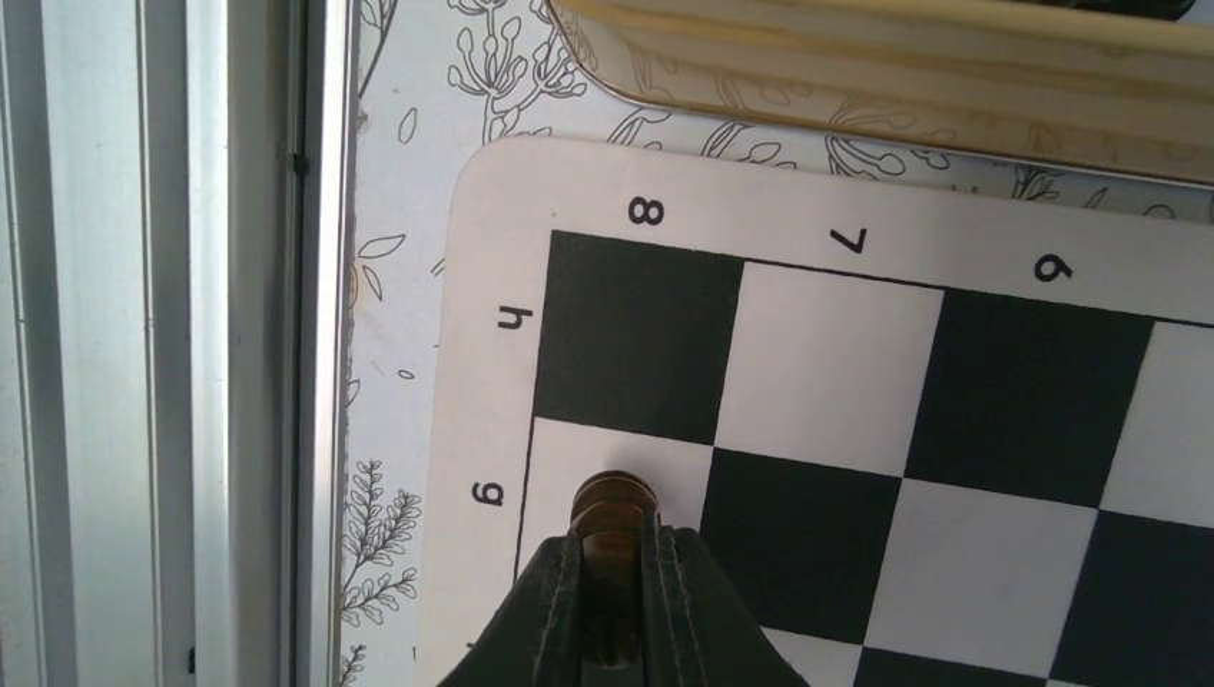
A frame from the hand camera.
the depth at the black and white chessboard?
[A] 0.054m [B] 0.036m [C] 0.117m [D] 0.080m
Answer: [C]
